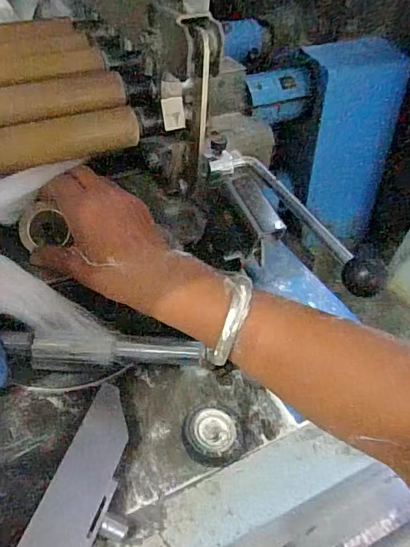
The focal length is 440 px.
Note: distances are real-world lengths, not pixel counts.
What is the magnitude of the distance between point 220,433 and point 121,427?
8.3cm

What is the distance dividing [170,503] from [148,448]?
0.154 ft

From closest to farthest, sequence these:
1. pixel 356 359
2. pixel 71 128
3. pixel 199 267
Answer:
1. pixel 356 359
2. pixel 199 267
3. pixel 71 128

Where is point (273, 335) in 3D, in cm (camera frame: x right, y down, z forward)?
(4.3, 4.1, 28.9)

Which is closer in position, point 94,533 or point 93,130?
point 94,533

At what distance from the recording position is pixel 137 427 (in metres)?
0.37

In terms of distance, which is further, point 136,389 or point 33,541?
point 136,389

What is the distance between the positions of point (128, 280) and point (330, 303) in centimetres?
17.2

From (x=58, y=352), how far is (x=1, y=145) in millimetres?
176

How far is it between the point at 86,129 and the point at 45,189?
0.07m

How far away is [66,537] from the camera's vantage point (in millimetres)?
285

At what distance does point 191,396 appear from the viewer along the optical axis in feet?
1.32

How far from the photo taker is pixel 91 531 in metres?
0.29

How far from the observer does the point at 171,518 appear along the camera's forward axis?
1.068 ft

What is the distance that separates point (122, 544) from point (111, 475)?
47 millimetres

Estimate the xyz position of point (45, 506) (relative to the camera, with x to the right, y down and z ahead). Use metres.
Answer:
(-0.112, 0.163, 0.291)

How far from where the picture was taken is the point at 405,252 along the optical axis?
1.684 ft

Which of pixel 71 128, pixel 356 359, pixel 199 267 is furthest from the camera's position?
pixel 71 128

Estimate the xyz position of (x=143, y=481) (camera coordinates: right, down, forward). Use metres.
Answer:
(-0.050, 0.167, 0.343)

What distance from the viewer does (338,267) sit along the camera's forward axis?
0.54m

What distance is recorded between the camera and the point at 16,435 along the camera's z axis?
0.35 m

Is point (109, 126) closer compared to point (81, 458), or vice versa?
point (81, 458)

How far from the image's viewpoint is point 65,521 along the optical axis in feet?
0.95
